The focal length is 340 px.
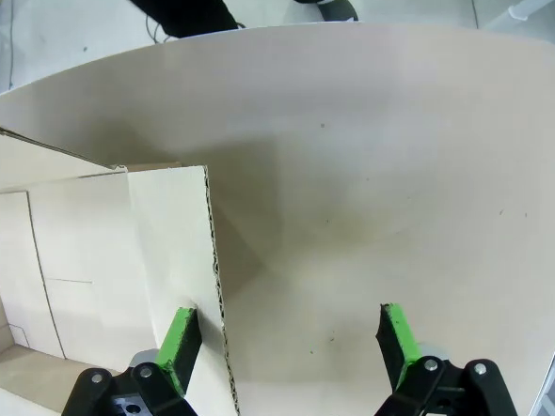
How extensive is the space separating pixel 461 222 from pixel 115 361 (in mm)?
367

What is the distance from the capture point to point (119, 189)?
28.3 cm

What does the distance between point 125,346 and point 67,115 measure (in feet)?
0.85

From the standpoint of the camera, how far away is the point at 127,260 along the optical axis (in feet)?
0.95

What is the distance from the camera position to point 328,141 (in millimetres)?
278

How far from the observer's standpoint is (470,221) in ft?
0.87

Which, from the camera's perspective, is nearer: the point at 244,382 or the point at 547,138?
the point at 547,138

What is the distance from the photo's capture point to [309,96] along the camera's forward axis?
0.27 metres

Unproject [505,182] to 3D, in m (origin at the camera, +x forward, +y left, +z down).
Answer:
(0.253, -0.199, -0.023)

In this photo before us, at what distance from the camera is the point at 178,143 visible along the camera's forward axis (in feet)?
0.99

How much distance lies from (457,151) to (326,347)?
215 mm

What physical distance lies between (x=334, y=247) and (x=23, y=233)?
33.5cm

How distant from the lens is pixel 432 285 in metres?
0.28

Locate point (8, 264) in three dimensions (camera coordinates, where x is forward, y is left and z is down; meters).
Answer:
(0.321, 0.325, 0.067)

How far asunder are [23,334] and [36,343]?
2.4 centimetres

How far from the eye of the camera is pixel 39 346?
0.33 meters

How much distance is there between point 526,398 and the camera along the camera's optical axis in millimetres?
273

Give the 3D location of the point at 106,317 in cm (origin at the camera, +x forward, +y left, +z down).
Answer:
(30.5, 17.2, 11.1)

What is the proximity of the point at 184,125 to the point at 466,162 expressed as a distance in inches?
9.81
